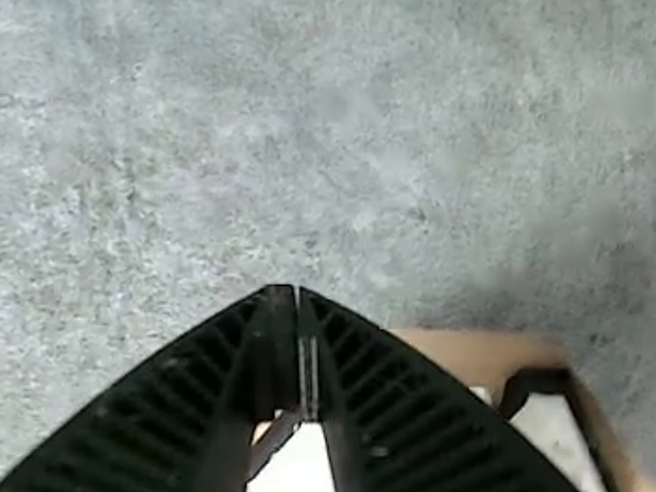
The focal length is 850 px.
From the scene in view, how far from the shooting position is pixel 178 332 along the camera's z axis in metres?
0.234

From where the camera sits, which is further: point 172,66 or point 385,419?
point 172,66

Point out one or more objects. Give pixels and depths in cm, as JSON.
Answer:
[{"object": "cardboard", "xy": [499, 356], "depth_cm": 23.6}]

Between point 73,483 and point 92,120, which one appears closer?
point 73,483

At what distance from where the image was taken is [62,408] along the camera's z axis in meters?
0.249

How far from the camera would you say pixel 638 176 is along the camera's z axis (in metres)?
0.208

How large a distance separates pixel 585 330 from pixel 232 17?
12.4 cm

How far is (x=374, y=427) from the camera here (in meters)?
0.102

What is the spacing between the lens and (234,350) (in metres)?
0.118

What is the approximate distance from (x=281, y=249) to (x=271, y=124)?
3.5 cm

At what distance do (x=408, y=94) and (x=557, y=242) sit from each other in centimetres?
5.6

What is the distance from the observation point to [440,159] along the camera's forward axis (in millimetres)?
206

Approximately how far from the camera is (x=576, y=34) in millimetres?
190

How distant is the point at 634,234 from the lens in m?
0.216

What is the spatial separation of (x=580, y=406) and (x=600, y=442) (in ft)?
0.054

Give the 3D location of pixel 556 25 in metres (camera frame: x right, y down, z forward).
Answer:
(0.052, -0.050, 0.189)

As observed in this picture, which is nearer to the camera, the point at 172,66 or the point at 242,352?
the point at 242,352

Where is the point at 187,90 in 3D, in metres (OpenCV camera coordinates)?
(-0.033, -0.037, 0.197)
